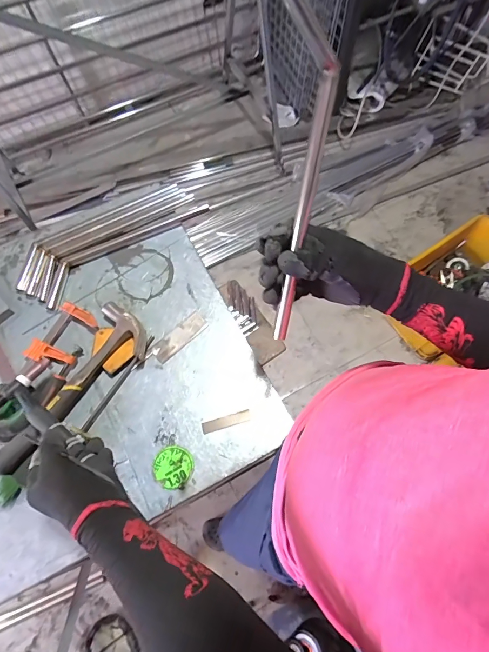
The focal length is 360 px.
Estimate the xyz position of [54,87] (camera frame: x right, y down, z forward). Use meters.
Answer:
(-0.937, -1.181, 1.938)

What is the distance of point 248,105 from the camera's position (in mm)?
2092

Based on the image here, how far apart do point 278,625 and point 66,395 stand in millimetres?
1077

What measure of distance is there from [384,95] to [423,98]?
0.973 feet

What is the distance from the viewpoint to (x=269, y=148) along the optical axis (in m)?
1.99

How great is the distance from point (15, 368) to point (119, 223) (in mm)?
341

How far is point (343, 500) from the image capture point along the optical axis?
0.31m

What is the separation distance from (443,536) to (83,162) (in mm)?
2169

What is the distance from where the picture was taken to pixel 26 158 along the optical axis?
1983 mm

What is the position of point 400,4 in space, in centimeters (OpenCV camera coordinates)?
(69.0, -139.6, 159.6)

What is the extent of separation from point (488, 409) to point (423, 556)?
0.11m

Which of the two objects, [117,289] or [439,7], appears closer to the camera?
[117,289]

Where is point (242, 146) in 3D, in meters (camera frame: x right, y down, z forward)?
(0.001, -1.012, 2.108)

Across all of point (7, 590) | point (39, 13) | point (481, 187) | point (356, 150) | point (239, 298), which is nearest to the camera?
point (7, 590)

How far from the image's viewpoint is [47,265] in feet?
2.37

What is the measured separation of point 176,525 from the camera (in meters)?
1.32

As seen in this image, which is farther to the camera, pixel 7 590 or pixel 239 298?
pixel 239 298

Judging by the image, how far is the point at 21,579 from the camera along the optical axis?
54.2cm

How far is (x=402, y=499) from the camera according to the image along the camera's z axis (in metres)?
0.25

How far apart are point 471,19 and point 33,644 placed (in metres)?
3.30

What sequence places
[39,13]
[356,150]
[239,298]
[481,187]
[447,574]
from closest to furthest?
[447,574] < [239,298] < [39,13] < [481,187] < [356,150]

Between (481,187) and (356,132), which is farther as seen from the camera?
(356,132)

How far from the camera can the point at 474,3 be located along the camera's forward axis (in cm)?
169.5
